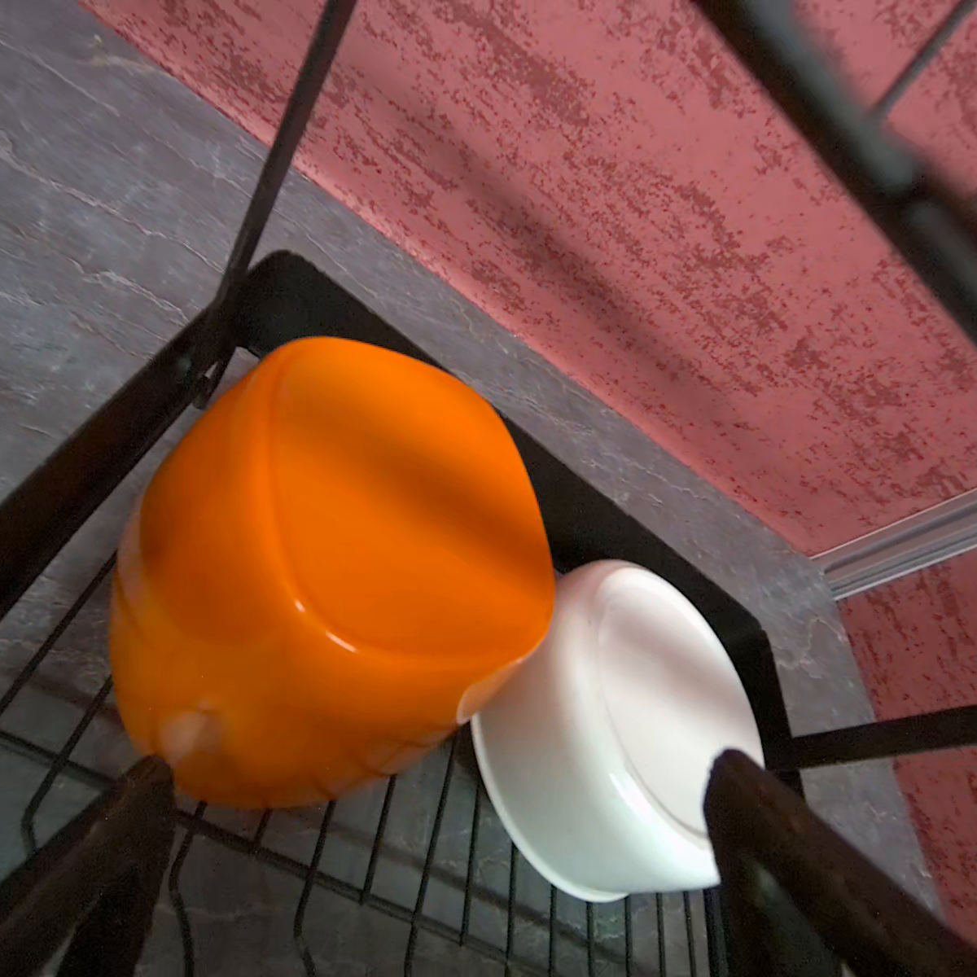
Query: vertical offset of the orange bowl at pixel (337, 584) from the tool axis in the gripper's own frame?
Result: up: 0.021 m
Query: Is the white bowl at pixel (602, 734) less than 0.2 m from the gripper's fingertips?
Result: yep
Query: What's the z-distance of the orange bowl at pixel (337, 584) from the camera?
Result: 0.107 m
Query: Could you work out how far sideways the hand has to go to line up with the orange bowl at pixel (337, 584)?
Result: left: 0.017 m
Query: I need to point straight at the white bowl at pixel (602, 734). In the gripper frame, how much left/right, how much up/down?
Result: right: 0.052 m and down: 0.050 m
